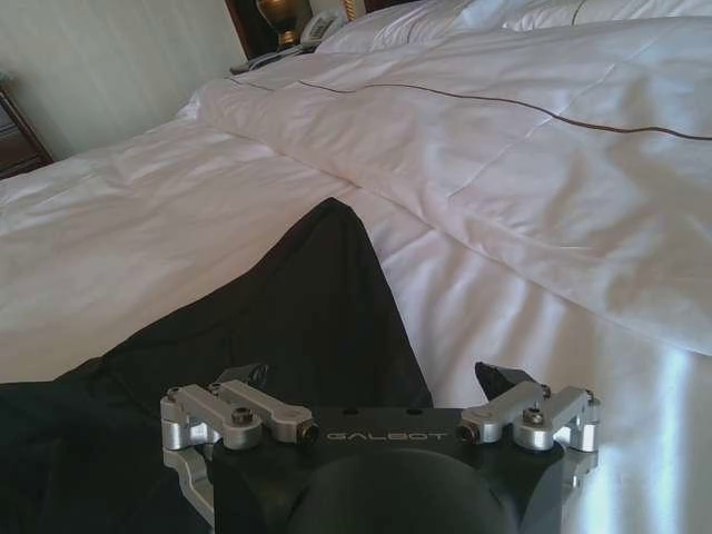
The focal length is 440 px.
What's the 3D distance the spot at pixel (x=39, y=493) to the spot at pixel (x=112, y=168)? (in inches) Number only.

38.9

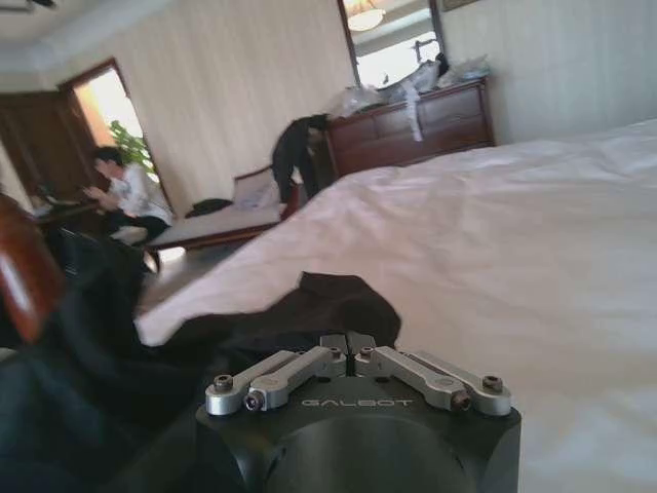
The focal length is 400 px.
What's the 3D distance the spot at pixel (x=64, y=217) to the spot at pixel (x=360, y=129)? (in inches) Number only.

91.2

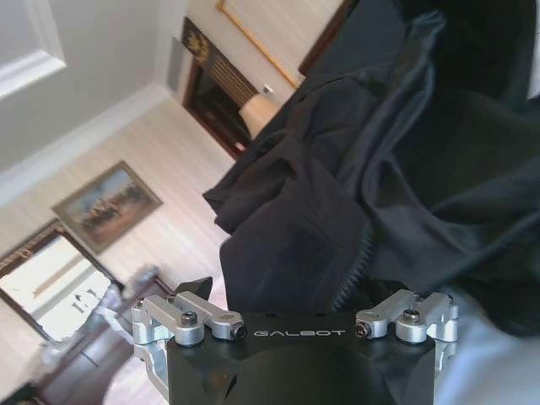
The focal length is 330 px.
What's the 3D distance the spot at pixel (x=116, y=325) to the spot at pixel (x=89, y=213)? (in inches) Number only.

47.6

